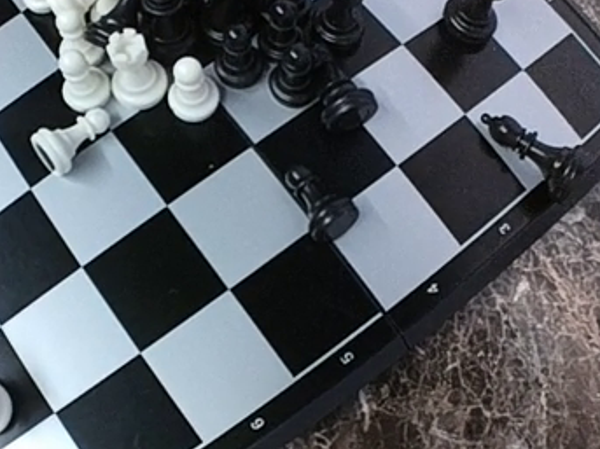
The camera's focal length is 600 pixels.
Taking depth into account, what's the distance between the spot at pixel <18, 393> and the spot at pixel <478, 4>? Straight line: 19.0cm.
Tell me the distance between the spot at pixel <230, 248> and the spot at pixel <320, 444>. That's roughly 6.7cm.
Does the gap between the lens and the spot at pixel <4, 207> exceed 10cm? yes
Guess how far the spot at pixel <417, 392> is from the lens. Roughly 18.5cm from the viewpoint.
